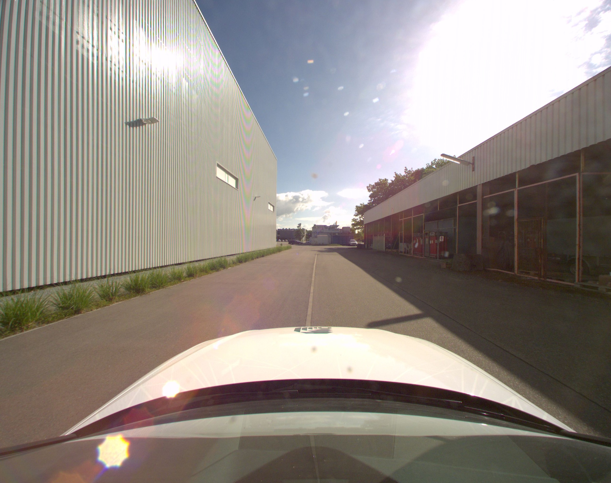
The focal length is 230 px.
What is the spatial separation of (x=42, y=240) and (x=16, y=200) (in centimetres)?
106

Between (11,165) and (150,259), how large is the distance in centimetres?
499

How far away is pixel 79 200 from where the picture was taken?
6.67 meters

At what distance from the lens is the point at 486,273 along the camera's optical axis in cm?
911

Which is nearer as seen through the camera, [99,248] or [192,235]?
[99,248]

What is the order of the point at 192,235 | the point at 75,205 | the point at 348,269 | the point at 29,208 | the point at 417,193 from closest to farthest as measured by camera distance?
the point at 29,208 → the point at 75,205 → the point at 348,269 → the point at 192,235 → the point at 417,193

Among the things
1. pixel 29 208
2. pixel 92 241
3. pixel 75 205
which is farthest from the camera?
pixel 92 241

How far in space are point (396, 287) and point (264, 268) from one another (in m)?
6.95

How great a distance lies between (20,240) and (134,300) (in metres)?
2.99

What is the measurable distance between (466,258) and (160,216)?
535 inches

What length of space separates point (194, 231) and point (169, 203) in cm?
256

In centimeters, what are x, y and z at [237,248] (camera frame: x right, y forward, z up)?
(-625, 1982, -71)

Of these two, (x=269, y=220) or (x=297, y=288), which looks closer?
(x=297, y=288)

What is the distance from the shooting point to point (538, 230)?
769 centimetres

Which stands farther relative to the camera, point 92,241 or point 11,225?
point 92,241

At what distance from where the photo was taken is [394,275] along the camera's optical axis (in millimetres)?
9293

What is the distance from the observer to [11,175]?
17.0 feet

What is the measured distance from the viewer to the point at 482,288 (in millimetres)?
6599

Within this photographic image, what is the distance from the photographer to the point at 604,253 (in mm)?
6803

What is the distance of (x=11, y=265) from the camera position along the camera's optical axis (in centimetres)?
520

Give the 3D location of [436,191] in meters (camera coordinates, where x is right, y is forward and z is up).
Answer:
(7.84, 14.19, 3.01)

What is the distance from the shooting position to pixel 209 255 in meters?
14.7

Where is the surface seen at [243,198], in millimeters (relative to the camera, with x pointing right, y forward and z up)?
(-6159, 21367, 3859)
